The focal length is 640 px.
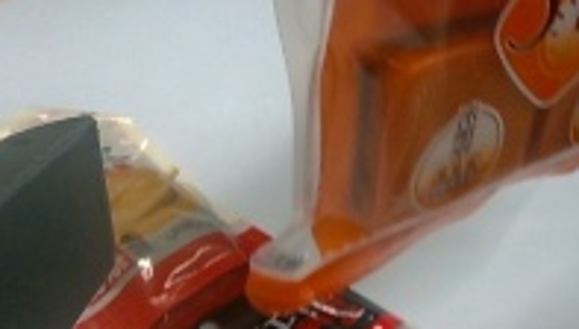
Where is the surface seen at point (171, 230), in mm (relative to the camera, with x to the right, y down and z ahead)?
(-48, 28, 275)

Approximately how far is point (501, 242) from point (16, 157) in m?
0.291

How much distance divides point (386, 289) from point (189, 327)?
3.56 inches

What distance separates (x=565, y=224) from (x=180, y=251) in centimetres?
21.5

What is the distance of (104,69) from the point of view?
41.7 cm

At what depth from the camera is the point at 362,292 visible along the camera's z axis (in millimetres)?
287

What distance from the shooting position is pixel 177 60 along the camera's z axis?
43.9 cm

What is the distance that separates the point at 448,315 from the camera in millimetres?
282

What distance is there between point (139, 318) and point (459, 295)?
0.144m

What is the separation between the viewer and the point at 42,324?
7.7 centimetres

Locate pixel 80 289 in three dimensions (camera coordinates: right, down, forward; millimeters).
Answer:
(-26, 16, 85)

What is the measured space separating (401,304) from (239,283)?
73 millimetres

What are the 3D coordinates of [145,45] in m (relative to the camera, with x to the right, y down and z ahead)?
(-0.097, -0.082, 0.451)

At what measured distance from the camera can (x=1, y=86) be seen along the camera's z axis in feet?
1.270

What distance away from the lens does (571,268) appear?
0.316 m

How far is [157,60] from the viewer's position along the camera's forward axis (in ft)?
1.427

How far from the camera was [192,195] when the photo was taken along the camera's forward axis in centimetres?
31.5
